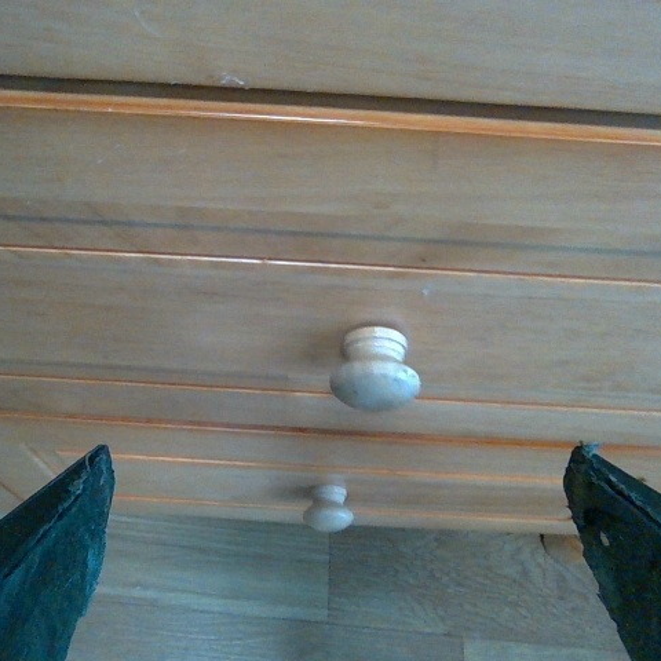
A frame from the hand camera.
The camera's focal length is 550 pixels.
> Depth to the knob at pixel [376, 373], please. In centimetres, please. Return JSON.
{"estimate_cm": 14}
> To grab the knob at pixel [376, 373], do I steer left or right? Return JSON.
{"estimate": "right"}
